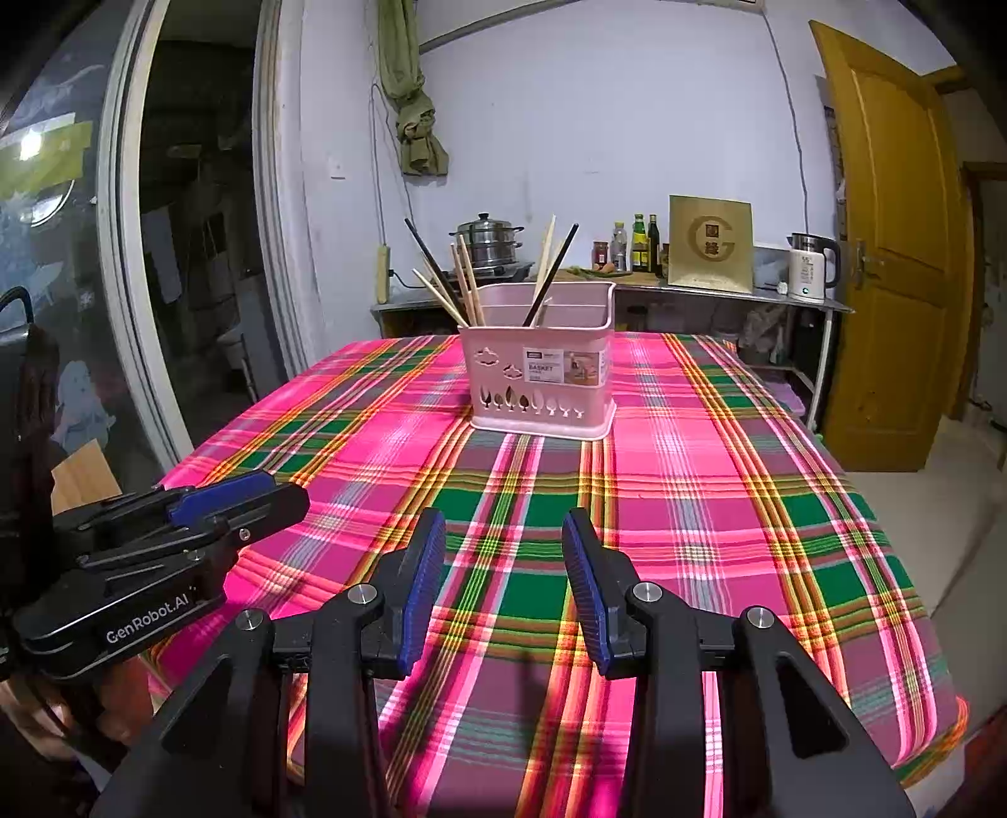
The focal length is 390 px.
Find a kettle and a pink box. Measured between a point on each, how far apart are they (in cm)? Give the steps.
Kettle: pixel (809, 285), depth ≈ 93.2 cm
Pink box: pixel (540, 379), depth ≈ 36.3 cm
Gap across the image ≈ 108.5 cm
Depth gap = 93.2 - 36.3 = 56.9 cm
Total distance = √(gap across the image² + depth gap²) = √(108.5² + 56.9²) = 122.5 cm
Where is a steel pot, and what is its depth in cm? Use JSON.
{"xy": [491, 242], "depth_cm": 138.7}
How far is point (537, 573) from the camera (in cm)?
23.1
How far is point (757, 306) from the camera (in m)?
1.216
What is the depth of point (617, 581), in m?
0.082
